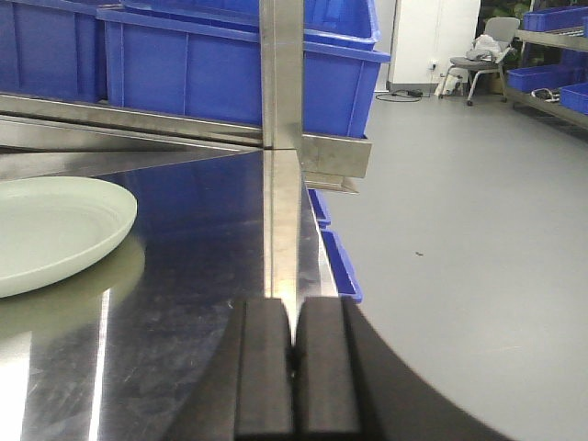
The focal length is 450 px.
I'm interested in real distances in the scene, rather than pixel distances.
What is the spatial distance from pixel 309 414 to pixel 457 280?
1.872m

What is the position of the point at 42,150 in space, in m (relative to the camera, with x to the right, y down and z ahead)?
(-0.398, -0.088, 0.725)

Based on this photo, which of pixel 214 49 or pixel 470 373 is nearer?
pixel 214 49

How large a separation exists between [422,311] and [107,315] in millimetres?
1451

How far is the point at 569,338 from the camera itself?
1508 mm

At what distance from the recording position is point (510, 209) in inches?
95.23

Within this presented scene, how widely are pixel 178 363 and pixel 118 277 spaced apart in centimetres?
12.5

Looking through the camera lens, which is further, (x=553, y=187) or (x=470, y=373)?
(x=553, y=187)

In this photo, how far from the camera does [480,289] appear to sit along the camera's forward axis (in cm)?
175.5

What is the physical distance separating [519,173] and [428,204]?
32.53 inches

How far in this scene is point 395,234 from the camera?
2167 millimetres

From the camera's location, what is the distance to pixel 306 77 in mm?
771

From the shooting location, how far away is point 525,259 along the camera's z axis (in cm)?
196.4

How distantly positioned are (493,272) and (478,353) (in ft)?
1.732

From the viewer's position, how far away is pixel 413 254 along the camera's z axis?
199.9 centimetres

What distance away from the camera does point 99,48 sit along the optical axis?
2.663 feet

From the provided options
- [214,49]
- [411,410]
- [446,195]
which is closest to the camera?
[411,410]

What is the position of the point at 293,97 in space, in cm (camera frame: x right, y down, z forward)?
(-0.1, -16.8, 70.6)

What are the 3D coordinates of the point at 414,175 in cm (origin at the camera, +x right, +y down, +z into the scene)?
(76.6, -19.7, 288.8)

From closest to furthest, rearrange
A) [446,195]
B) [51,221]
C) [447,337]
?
1. [51,221]
2. [447,337]
3. [446,195]

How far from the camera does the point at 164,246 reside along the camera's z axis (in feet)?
1.431

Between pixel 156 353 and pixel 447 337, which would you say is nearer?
pixel 156 353

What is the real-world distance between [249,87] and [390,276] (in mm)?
1264
